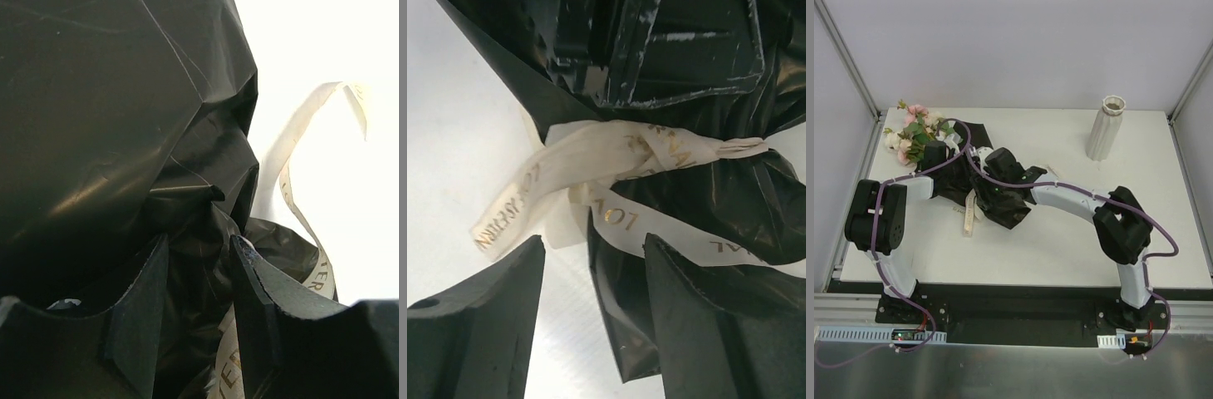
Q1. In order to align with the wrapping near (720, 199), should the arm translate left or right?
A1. right

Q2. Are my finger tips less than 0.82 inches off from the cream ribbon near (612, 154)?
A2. no

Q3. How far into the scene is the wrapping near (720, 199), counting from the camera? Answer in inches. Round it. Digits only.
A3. 7

